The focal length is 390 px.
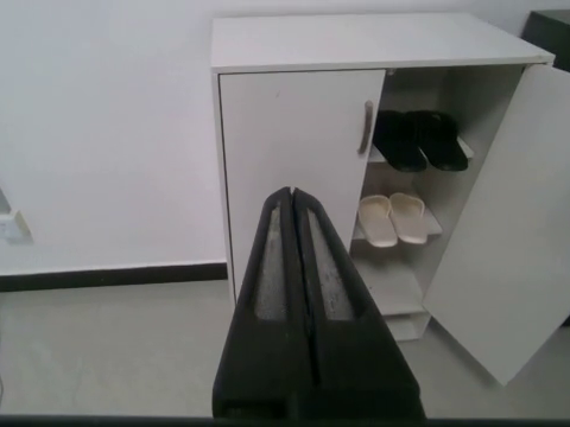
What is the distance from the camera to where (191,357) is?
1.149 m

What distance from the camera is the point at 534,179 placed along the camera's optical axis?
29.97 inches

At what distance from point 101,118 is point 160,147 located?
0.525 feet

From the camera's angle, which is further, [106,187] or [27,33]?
[106,187]

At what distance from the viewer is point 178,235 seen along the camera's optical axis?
1.224 metres

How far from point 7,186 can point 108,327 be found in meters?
0.516

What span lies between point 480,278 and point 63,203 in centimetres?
111.9

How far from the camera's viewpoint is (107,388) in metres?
1.064

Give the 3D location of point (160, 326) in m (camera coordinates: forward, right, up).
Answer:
(1.215, -0.398, -0.363)

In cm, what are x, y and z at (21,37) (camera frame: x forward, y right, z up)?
(80.3, -56.7, 38.1)

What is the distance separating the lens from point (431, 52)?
661 mm

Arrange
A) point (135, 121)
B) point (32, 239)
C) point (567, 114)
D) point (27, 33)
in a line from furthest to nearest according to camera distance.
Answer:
point (32, 239), point (135, 121), point (27, 33), point (567, 114)

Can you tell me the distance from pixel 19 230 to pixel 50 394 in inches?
18.77

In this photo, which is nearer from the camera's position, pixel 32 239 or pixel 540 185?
pixel 540 185

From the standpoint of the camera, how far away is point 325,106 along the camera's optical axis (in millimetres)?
669

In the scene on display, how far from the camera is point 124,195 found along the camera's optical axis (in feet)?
3.587

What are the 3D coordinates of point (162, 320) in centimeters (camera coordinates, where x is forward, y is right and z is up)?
(122.9, -39.8, -34.7)

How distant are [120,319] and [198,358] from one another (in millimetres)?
299

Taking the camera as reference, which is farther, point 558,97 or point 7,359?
point 7,359

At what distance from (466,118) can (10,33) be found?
1019mm

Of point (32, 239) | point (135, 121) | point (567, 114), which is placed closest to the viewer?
point (567, 114)

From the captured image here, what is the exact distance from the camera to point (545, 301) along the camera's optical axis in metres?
0.814

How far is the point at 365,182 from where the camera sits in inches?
45.83
